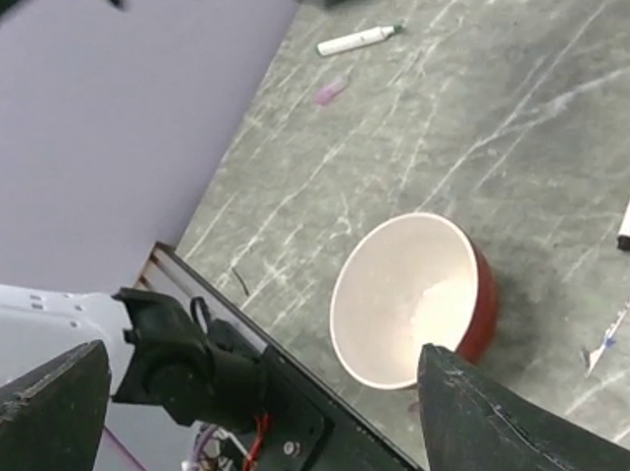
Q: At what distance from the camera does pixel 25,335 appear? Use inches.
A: approx. 15.7 in
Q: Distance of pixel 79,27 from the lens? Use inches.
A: approx. 26.6 in
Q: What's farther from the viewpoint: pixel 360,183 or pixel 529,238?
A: pixel 360,183
